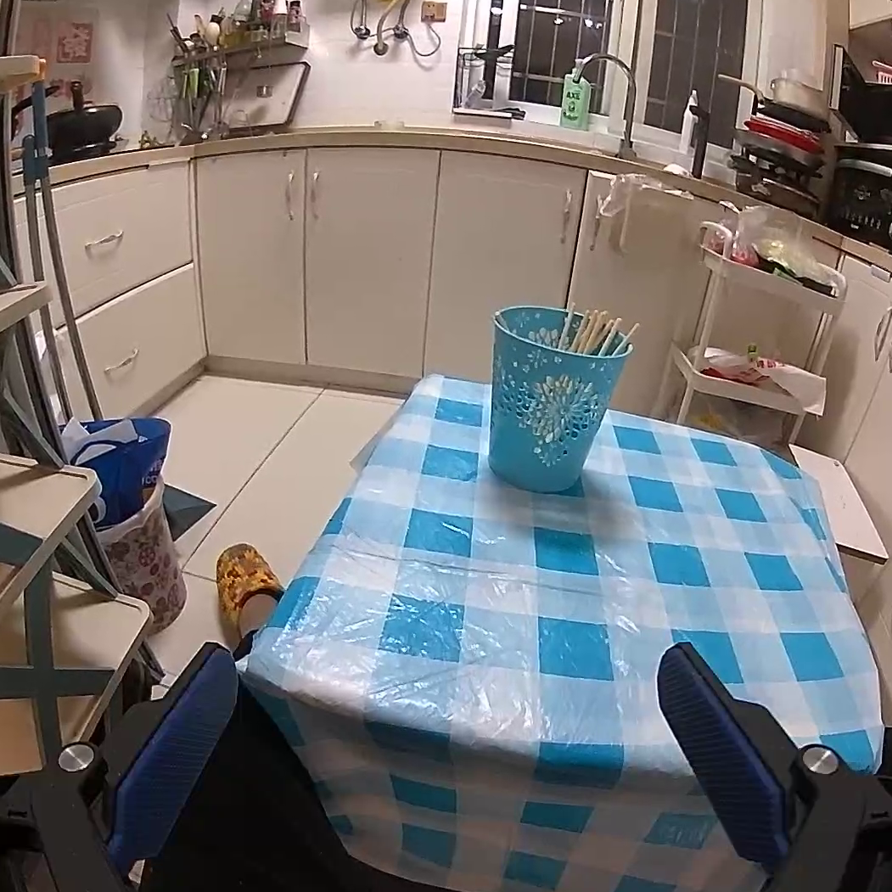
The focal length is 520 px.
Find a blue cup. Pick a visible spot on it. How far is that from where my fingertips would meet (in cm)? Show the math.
Where the fingertips would meet: pixel (444, 637), depth ≈ 13.1 cm
Blue cup: pixel (549, 395), depth ≈ 48.8 cm
Ahead = object depth - fingertip depth = 48.8 - 13.1 = 35.7 cm
Right of the fingertips ≈ 10.0 cm
Down from the fingertips ≈ -13.7 cm
Total distance = √(ahead² + right² + down²) = √(35.7² + 10.0² + (-13.7)²) = 39.5 cm
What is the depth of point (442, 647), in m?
0.39
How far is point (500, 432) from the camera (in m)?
0.55
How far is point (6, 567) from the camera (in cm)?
27.3
